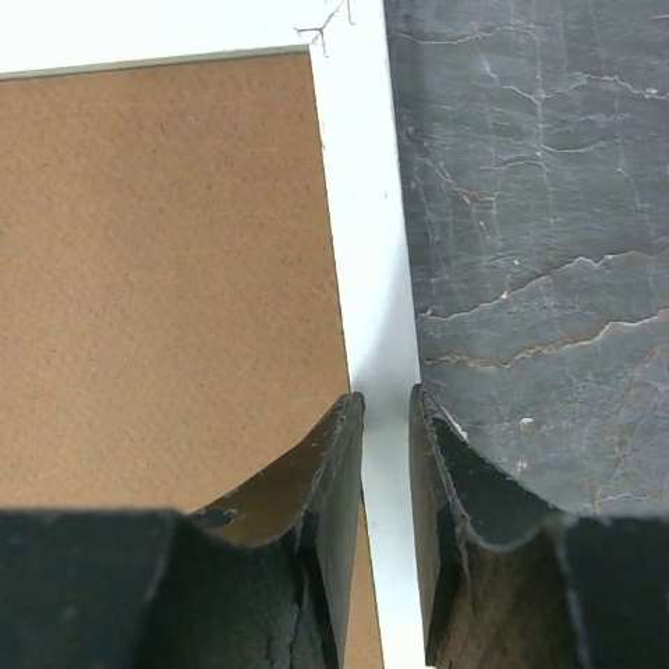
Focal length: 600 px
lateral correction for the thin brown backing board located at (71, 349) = left
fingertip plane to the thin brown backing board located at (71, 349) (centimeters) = 1.3
